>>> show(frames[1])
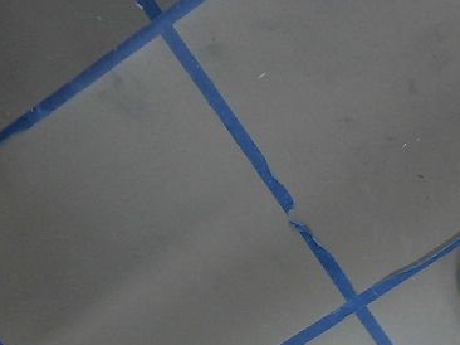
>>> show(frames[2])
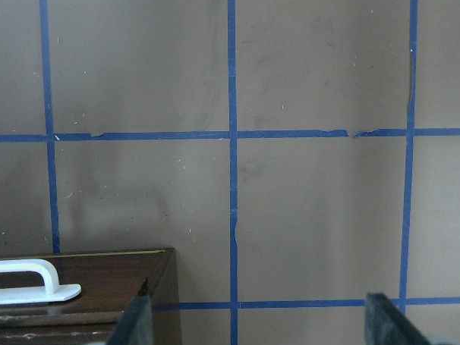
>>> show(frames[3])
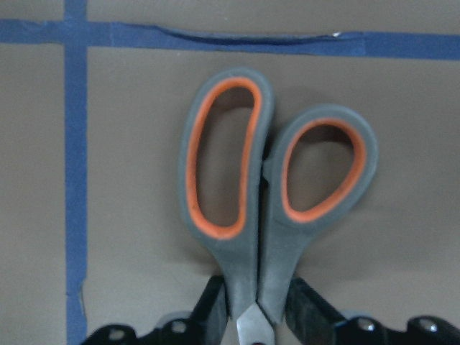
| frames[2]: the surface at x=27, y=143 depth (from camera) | 0.466 metres |
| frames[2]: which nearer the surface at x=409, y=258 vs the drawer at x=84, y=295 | the drawer at x=84, y=295 |
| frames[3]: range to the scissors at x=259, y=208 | 0.140 metres |
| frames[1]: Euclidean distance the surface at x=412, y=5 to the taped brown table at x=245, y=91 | 0.123 metres |
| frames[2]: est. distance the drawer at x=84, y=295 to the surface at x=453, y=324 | 0.499 metres |
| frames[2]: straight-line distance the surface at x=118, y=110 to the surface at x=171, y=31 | 0.124 metres |
